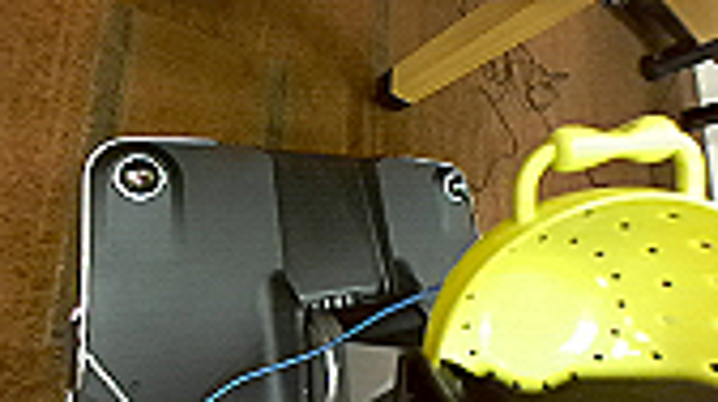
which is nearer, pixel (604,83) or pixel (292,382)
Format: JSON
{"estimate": "pixel (292,382)"}
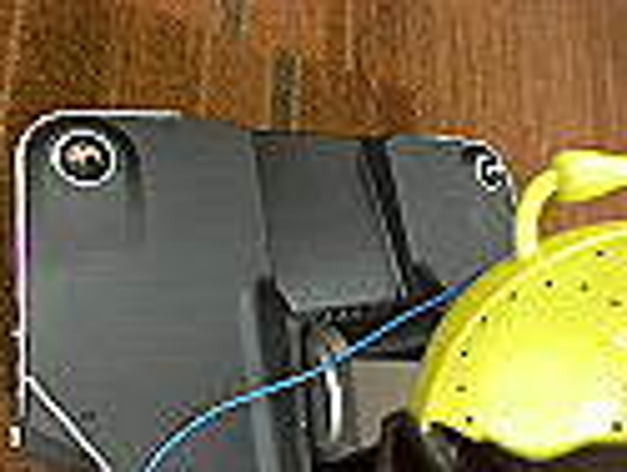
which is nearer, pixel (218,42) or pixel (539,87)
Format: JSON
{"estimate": "pixel (218,42)"}
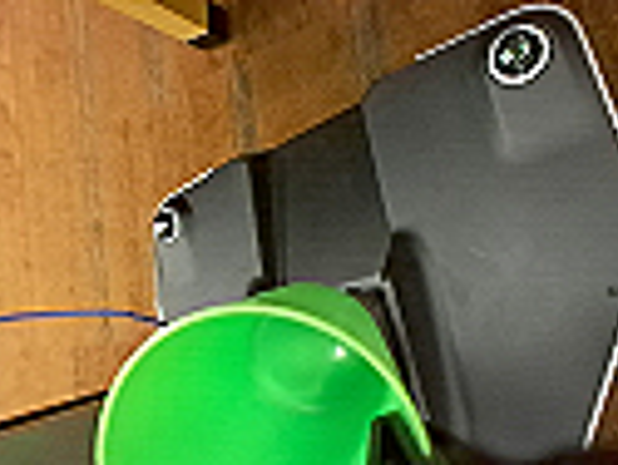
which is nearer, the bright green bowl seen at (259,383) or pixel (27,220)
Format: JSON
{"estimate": "bright green bowl seen at (259,383)"}
